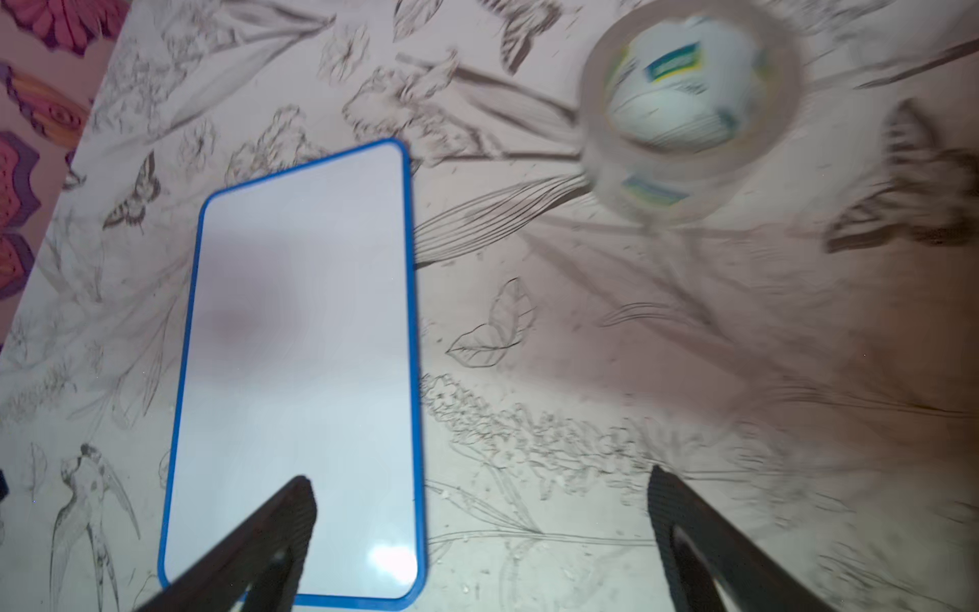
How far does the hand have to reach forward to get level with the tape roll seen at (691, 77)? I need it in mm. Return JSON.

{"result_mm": 176}

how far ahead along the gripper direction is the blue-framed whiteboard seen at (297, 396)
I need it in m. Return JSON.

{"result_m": 0.134}

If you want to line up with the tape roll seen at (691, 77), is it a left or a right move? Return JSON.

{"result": "right"}

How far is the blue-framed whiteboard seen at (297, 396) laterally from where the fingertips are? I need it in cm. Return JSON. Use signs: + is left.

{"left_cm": 13.7}

